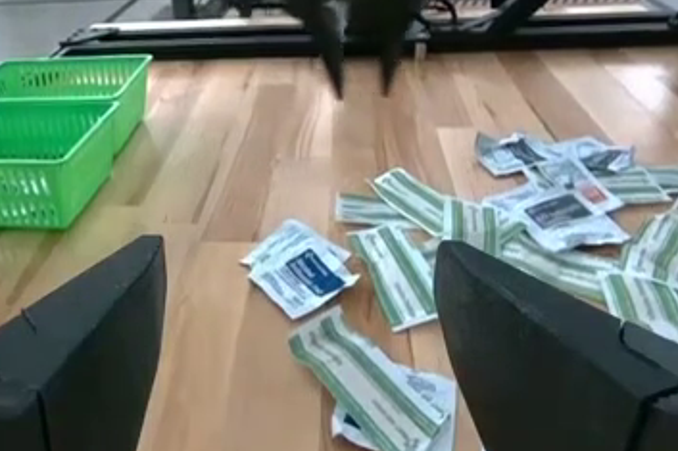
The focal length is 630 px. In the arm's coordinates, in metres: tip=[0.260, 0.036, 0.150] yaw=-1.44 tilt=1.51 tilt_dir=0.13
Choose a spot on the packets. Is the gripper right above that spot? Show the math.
Packets: at (559, 227)
Spot straight below the gripper: below the picture
Offset right in the picture ≈ 0.171 m
Offset up in the picture ≈ 0.253 m
Picture right, in the arm's axes = (cos(yaw), sin(yaw)) = (cos(-1.44), sin(-1.44)) = (0.130, -0.991)
Picture up, in the arm's axes = (-sin(yaw), cos(yaw)) = (0.991, 0.130)
Move = offset right · picture right + offset up · picture up = 0.171 · (0.130, -0.991) + 0.253 · (0.991, 0.130) = (0.273, -0.137) m
Target = tip + move = (0.260, 0.036) + (0.273, -0.137) = (0.533, -0.101) m
Length of the move = √(0.273² + (-0.137)²) = 0.305 m
Lined up (within 0.02 m)? 0.305 ≥ 0.02, so no
